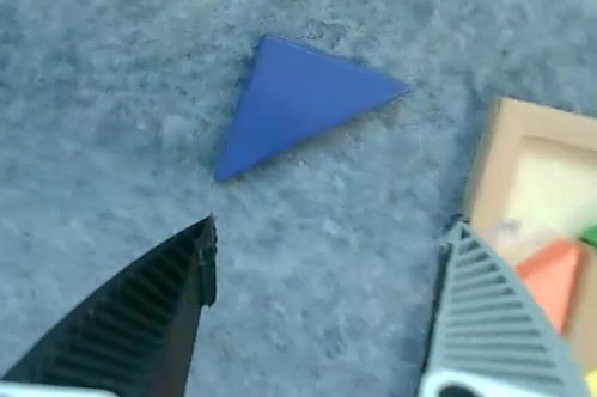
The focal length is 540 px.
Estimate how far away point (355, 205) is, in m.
0.171
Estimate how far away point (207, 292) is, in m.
0.118
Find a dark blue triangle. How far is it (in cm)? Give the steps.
Location: (297, 102)
Edge pixels: (264, 36), (313, 137)
Apparent size = sqrt((313 - 264)**2 + (137 - 36)**2) = 112 px
Real size ~ 3.3 cm
Depth = focal length * real size / apparent size = 540 * 3.3 / 112 = 15.9 cm
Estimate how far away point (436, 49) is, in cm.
16.6
